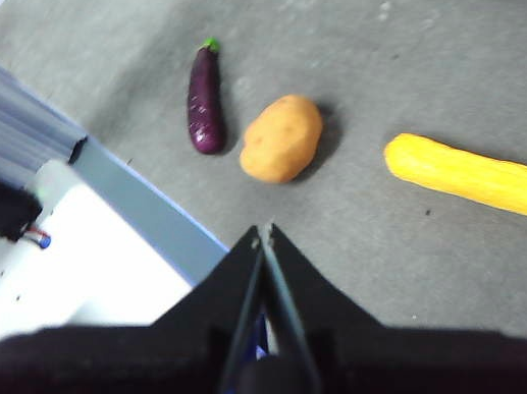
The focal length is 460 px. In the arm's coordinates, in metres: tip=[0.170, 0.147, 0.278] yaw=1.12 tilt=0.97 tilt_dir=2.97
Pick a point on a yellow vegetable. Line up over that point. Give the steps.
Yellow vegetable: at (508, 185)
Where the gripper would land: (391, 355)
Offset right in the picture ≈ 0.102 m
Offset up in the picture ≈ 0.104 m
Picture right, in the arm's axes = (cos(yaw), sin(yaw)) = (cos(1.12), sin(1.12)) = (0.436, 0.900)
Picture up, in the arm's axes = (-sin(yaw), cos(yaw)) = (-0.900, 0.436)
Move = offset right × picture right + offset up × picture up = 0.102 × (0.436, 0.900) + 0.104 × (-0.900, 0.436) = (-0.049, 0.137) m
Goal = tip + move = (0.170, 0.147) + (-0.049, 0.137) = (0.121, 0.284) m
Length of the move = √((-0.049)² + 0.137²) = 0.145 m
Lined up before moving (within 0.02 m)? 0.145 ≥ 0.02, so no
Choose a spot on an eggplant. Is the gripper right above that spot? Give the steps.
Eggplant: at (207, 128)
Where the gripper would land: (391, 355)
Offset right in the picture ≈ -0.154 m
Offset up in the picture ≈ 0.220 m
Picture right, in the arm's axes = (cos(yaw), sin(yaw)) = (cos(1.12), sin(1.12)) = (0.436, 0.900)
Picture up, in the arm's axes = (-sin(yaw), cos(yaw)) = (-0.900, 0.436)
Move = offset right × picture right + offset up × picture up = -0.154 × (0.436, 0.900) + 0.220 × (-0.900, 0.436) = (-0.265, -0.043) m
Goal = tip + move = (0.170, 0.147) + (-0.265, -0.043) = (-0.095, 0.104) m
Length of the move = √((-0.265)² + (-0.043)²) = 0.268 m
Lined up (within 0.02 m)? 0.268 ≥ 0.02, so no
